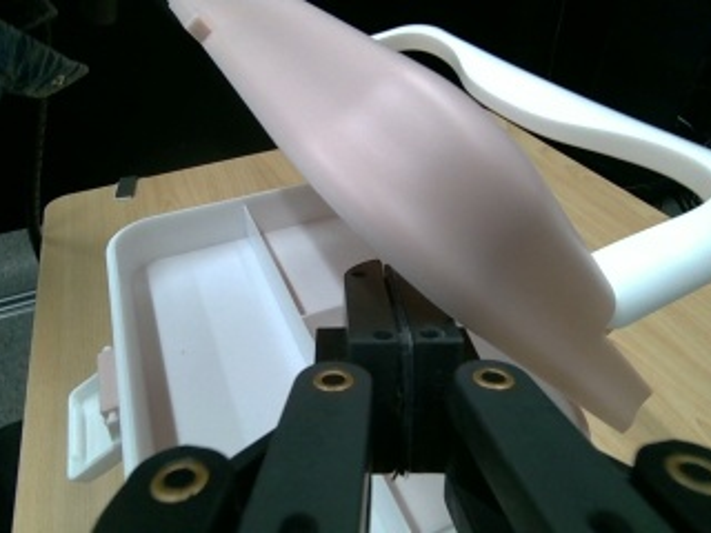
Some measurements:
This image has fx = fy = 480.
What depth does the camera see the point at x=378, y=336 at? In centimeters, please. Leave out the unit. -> 8.2
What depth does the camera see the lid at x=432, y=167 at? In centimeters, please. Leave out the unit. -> 7.3
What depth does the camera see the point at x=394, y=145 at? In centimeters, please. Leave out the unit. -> 7.4
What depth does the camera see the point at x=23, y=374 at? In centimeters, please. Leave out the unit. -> 115.2
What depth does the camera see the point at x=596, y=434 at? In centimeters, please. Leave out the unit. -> 31.4
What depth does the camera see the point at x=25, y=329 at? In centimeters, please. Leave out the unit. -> 125.7
